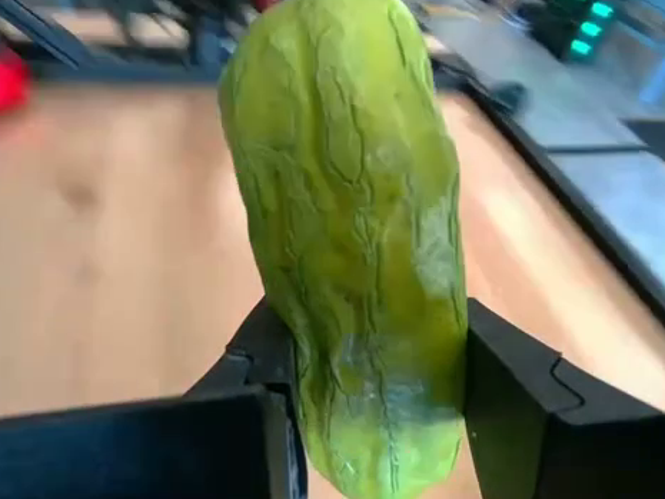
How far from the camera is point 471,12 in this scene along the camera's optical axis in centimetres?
365.9

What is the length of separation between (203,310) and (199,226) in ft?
0.30

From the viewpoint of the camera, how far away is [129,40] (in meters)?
0.60

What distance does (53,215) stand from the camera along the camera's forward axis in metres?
0.40

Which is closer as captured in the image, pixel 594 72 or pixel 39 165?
pixel 39 165

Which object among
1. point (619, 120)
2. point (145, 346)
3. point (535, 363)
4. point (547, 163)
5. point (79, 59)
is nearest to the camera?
point (535, 363)

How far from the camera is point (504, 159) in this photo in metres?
0.58

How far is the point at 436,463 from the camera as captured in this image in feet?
0.32

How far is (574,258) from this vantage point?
0.47 metres

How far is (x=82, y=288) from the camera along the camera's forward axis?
355mm

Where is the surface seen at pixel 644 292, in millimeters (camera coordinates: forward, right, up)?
(437, 300, -41)

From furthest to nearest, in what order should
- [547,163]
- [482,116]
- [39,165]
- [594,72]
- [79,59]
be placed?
[594,72], [482,116], [547,163], [79,59], [39,165]

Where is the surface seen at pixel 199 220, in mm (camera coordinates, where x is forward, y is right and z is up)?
(424, -121, 26)

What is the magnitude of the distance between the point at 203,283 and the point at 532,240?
13.08 inches

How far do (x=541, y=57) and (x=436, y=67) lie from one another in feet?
10.19

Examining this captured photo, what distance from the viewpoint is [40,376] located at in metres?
0.30

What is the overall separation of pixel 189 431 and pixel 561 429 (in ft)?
0.15

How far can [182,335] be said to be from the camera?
342mm

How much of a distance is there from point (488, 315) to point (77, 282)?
0.35 m

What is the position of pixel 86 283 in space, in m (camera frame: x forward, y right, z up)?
(0.359, -0.189, -0.026)

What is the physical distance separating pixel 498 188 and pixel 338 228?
0.50m

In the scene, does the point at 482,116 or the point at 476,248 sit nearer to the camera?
the point at 476,248

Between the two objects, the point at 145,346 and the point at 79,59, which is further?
the point at 79,59
